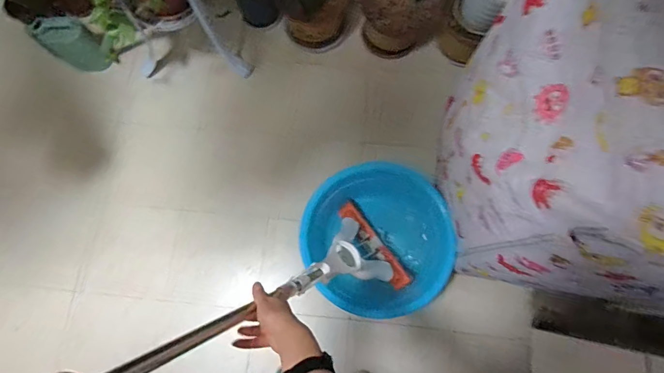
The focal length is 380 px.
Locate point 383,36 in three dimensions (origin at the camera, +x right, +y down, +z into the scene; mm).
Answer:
(169, -495, 1253)

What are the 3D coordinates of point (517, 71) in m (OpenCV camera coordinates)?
(0.325, -0.202, 0.667)

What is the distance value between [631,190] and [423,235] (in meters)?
0.71

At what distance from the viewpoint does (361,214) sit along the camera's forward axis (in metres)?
1.21

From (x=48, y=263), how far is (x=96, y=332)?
0.27 m

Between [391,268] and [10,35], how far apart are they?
1.61 m

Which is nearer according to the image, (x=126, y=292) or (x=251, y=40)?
(x=126, y=292)

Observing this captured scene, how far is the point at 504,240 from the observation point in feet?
2.38

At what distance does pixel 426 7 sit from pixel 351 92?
349 mm

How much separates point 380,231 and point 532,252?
579mm

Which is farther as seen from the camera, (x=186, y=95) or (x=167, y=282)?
(x=186, y=95)

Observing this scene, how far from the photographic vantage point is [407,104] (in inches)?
50.60

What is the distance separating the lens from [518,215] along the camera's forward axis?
63.0 centimetres

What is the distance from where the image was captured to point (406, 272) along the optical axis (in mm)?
1146

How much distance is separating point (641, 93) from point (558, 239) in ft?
0.69

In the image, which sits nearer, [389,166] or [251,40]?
[389,166]

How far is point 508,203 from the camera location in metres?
0.65

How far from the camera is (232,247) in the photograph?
3.951 ft

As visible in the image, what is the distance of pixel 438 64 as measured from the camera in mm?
1275

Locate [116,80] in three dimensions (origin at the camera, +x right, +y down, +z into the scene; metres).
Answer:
(-0.737, -0.363, 1.297)

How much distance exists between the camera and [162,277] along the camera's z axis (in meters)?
1.18
